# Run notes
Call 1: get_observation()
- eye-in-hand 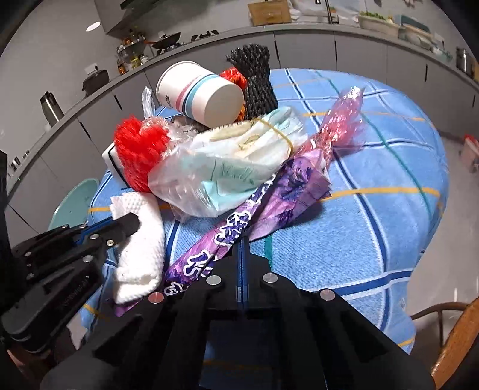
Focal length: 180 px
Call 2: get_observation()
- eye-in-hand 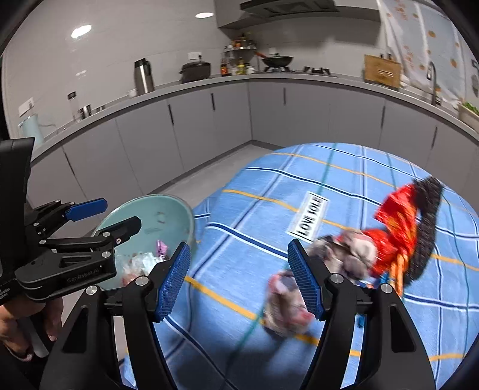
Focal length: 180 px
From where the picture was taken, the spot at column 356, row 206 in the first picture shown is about 12.3 cm away.
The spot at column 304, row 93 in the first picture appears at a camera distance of 30.0 cm.
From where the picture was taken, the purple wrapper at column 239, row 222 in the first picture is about 11.8 cm away.
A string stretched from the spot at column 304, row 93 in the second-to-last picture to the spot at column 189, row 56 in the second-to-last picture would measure 141.3 cm.
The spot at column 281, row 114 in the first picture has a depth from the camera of 15.4 cm.
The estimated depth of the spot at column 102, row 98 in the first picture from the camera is 101.9 cm.
